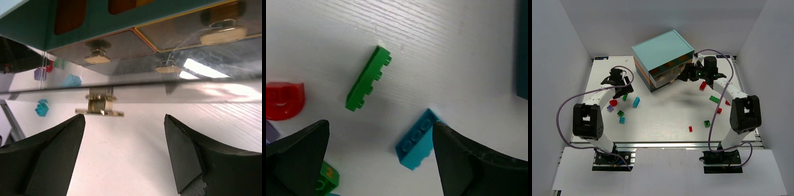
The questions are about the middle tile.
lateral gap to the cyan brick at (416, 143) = right 4 cm
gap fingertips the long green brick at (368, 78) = 5 cm
